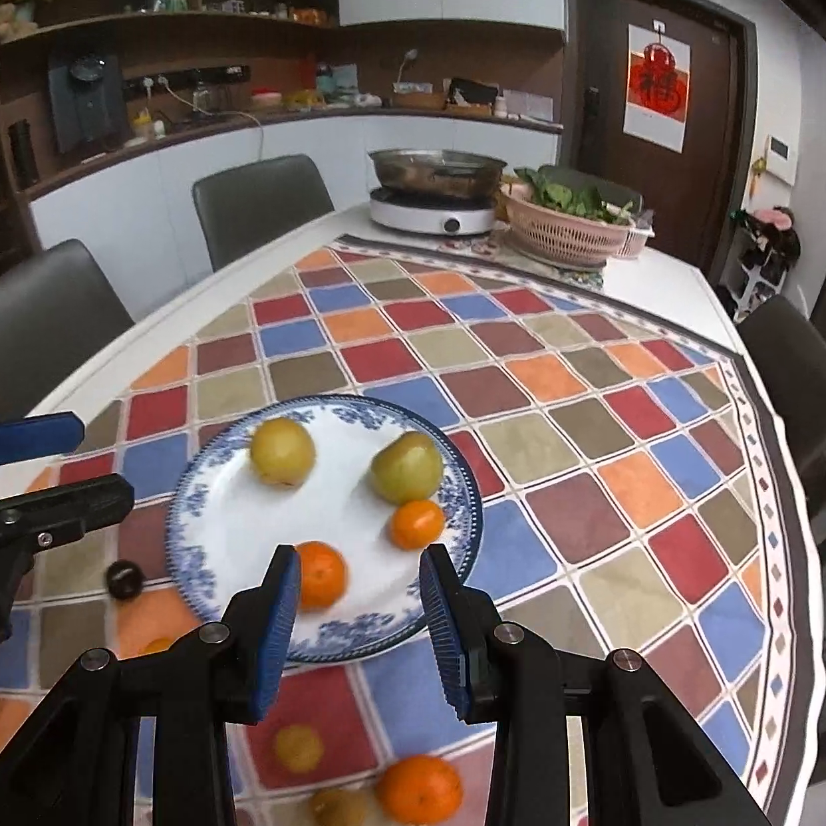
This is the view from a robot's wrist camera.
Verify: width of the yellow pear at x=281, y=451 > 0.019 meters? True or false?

true

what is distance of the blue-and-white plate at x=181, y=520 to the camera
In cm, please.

26.7 centimeters

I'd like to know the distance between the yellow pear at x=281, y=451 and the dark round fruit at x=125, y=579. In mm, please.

137 millimeters

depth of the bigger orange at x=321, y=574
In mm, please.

220 millimeters

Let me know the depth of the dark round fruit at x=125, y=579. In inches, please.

8.8 inches

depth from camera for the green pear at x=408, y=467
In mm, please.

256 millimeters

